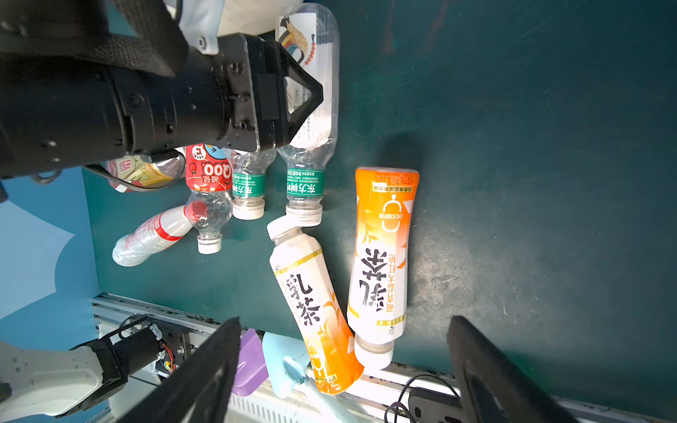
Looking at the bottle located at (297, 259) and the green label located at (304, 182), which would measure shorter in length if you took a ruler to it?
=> The green label.
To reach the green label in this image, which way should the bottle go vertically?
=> Up.
